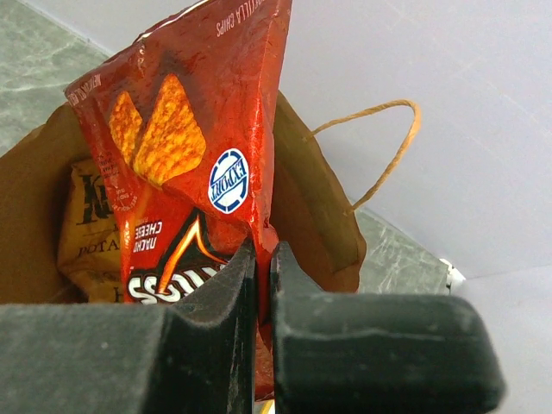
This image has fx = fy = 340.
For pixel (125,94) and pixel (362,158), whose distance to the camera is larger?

Pixel (362,158), by depth.

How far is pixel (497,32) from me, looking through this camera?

It's roughly 32.2 cm from the lens.

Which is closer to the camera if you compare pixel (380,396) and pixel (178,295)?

Pretty sure it's pixel (380,396).

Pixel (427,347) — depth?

Looks like 3.1 cm.

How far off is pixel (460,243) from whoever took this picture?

About 61.3 cm.

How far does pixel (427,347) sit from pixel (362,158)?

I'd say 52.3 cm.

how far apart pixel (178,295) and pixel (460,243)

Around 57.4 cm.

